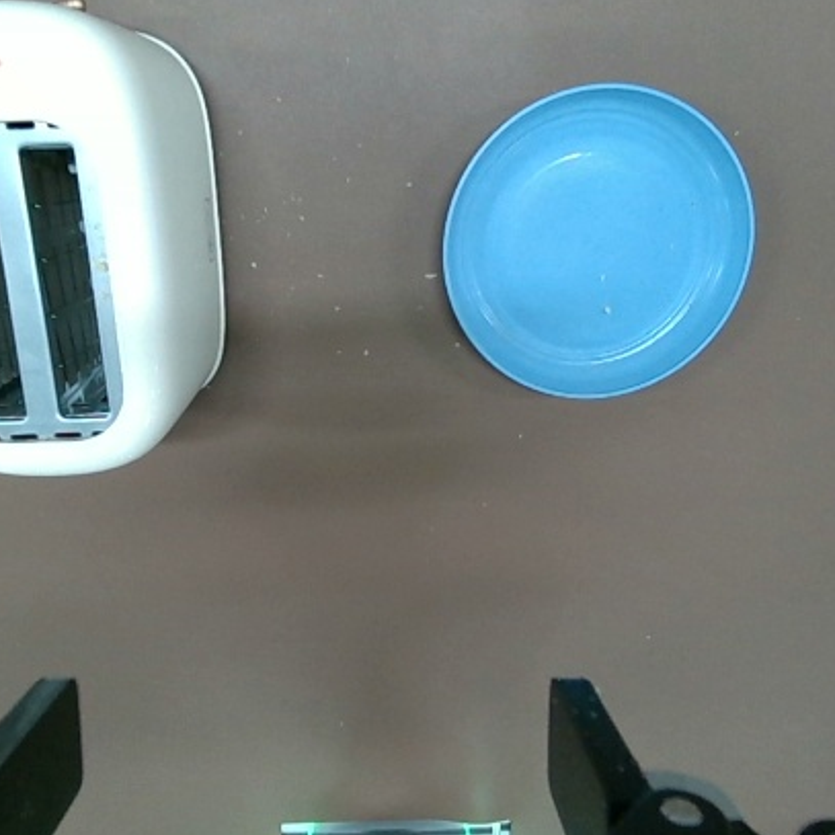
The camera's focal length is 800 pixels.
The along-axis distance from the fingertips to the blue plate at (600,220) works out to 37 cm.
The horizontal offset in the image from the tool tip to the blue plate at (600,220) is 16 cm right.
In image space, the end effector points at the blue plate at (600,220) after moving up.
